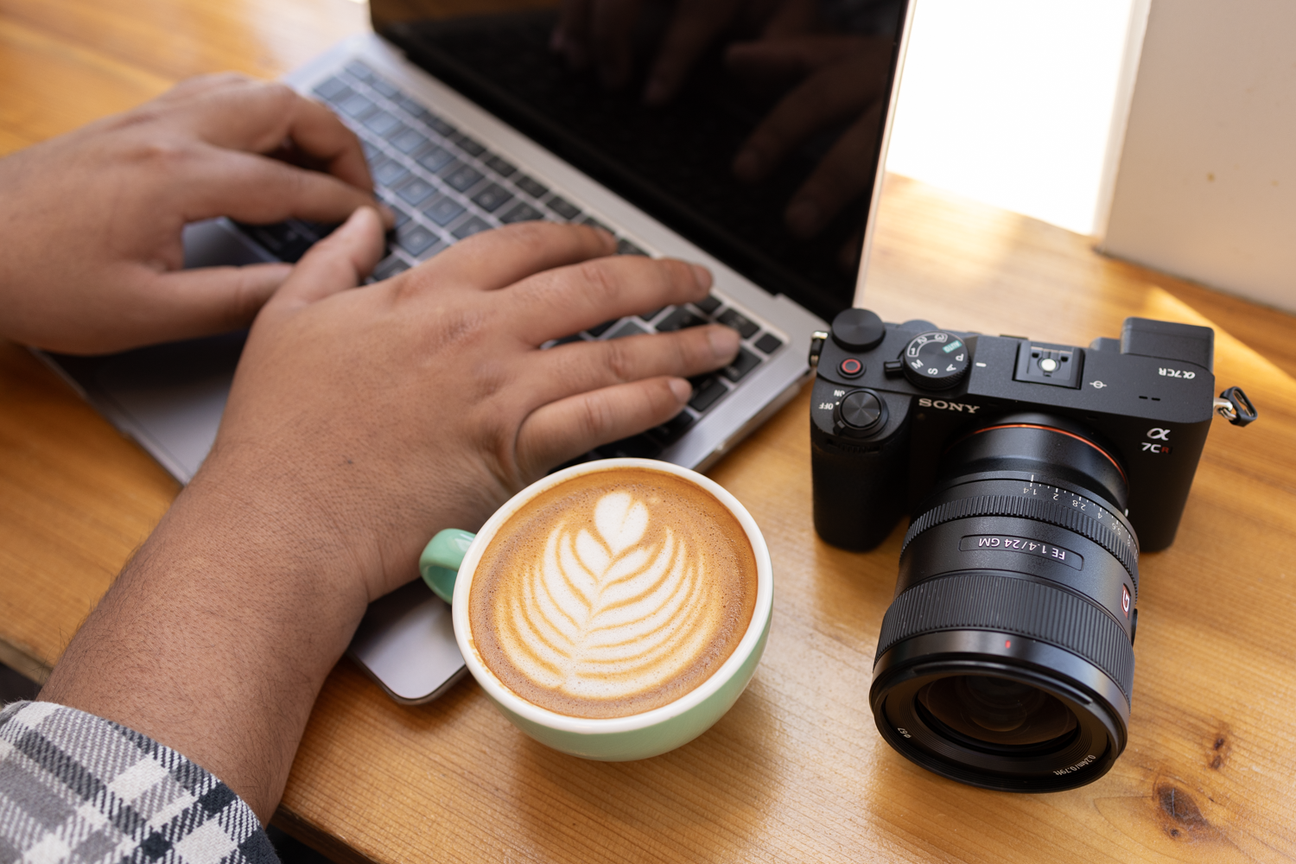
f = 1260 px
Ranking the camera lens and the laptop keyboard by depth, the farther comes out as the laptop keyboard.
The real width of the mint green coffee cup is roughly 9.5 cm.
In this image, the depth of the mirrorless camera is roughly 35.4 cm.
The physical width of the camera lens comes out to 6.6 cm.
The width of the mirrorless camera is 13.1 cm.
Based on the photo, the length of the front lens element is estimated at 4.6 cm.
